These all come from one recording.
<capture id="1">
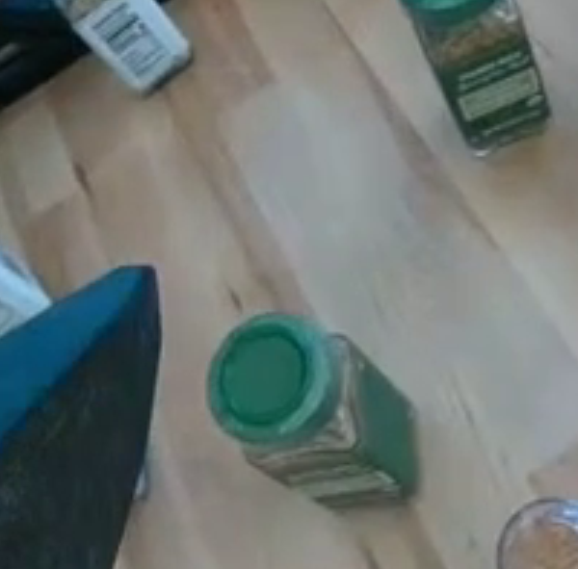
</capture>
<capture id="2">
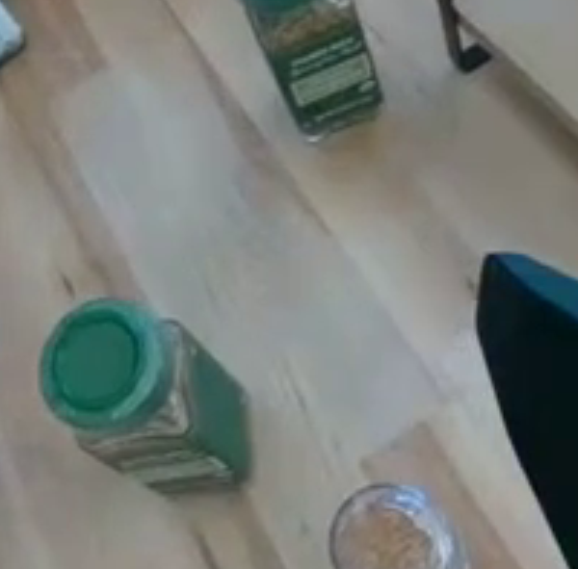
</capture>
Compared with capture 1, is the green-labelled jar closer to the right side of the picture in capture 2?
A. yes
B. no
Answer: B
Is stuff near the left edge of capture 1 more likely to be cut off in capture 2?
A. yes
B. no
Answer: A
